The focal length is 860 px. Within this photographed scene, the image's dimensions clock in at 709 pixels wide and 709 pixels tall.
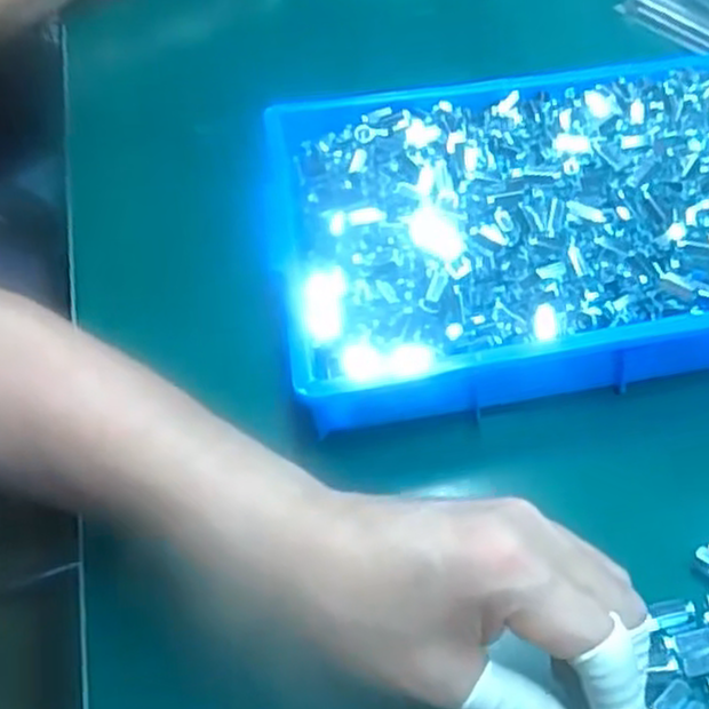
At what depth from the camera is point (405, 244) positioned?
48.7 centimetres

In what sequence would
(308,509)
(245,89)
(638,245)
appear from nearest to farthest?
(308,509) → (638,245) → (245,89)

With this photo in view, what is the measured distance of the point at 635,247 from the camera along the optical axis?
1.519 feet

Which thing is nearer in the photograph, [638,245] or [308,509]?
[308,509]

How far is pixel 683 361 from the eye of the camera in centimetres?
45.8

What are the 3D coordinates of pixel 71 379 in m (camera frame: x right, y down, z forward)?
(-0.107, 0.010, 0.352)

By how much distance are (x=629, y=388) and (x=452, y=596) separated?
0.756 feet

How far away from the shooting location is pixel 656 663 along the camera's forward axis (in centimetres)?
34.0

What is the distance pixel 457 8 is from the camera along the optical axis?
1.046 metres

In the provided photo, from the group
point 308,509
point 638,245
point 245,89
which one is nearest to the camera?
point 308,509

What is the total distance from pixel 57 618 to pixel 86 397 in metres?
1.033

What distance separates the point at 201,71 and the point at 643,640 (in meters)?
0.927

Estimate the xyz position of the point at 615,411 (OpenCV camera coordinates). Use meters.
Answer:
(0.146, 0.032, 0.465)

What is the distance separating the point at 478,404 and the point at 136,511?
191 millimetres

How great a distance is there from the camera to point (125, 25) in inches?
39.12

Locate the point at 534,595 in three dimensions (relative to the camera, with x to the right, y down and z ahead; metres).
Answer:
(0.057, 0.076, 0.264)

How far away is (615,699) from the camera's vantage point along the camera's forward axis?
26.5 centimetres

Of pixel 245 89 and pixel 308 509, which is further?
pixel 245 89

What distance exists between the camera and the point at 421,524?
11.40 inches

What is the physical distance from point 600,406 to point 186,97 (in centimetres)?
76.2

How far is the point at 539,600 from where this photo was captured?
0.264 meters

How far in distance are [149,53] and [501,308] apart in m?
0.717
